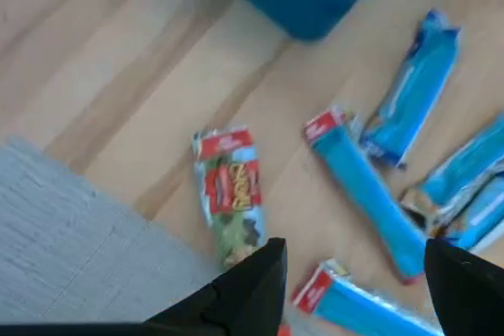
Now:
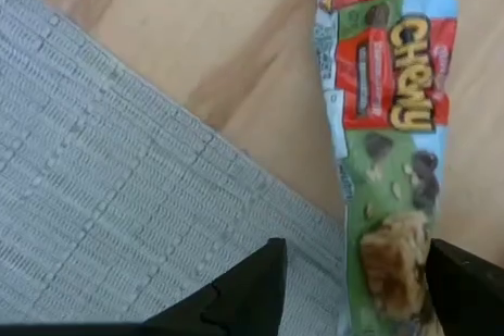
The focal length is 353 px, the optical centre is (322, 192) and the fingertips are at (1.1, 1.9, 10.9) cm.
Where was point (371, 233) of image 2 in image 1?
[227, 257]
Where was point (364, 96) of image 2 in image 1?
[219, 197]
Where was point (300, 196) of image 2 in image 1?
[194, 249]
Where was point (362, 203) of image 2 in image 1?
[222, 246]
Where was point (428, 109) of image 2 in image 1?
[249, 200]
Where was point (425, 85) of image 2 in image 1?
[246, 190]
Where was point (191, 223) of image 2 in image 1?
[134, 270]
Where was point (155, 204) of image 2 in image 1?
[113, 262]
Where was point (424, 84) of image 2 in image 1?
[245, 190]
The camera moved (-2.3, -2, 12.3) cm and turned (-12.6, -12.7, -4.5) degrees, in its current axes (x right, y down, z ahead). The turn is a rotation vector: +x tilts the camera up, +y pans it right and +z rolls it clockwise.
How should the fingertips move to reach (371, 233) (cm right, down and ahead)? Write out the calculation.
In image 1: (227, 257)
Lens distortion: small
With the camera's turn undone = (227, 257) rotated by (12.6, 12.7, 4.5) degrees = (307, 173)
Shift in x = 307 - 371 = -64 px
Pixels from centre = 307 - 322 = -15 px
Depth = (focal length * move right - pixels from centre * move ahead) / shift = (353 * (-2.3) - (-15) * 12.3) / (-64) = (-811.9 - (-184.5)) / (-64) = -627.4 / (-64) = 9.8 cm
Right of the camera = (x - centre x) * depth / focal length = (371 - 322) * 9.8 / 353 = 1.4 cm
Down from the camera = (y - centre y) * depth / focal length = (233 - 192) * 9.8 / 353 = 1.1 cm
From the fingertips = (right, down, depth) - fingertips = (1.4, 1.1, 9.8) - (1.1, 1.9, 10.9) = (0.3, -0.8, -1.1) cm
Between the fingers? maybe
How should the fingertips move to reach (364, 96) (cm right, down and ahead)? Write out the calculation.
In image 1: (219, 197)
Lens distortion: small
With the camera's turn undone = (219, 197) rotated by (12.6, 12.7, 4.5) degrees = (302, 114)
Shift in x = 302 - 364 = -62 px
Pixels from centre = 302 - 322 = -20 px
Depth = (focal length * move right - pixels from centre * move ahead) / shift = (353 * (-2.3) - (-20) * 12.3) / (-62) = (-811.9 - (-246)) / (-62) = -565.9 / (-62) = 9.1 cm
Right of the camera = (x - centre x) * depth / focal length = (364 - 322) * 9.1 / 353 = 1.1 cm
Down from the camera = (y - centre y) * depth / focal length = (96 - 192) * 9.1 / 353 = -2.5 cm
From the fingertips = (right, down, depth) - fingertips = (1.1, -2.5, 9.1) - (1.1, 1.9, 10.9) = (0.0, -4.4, -1.8) cm
Between the fingers? no
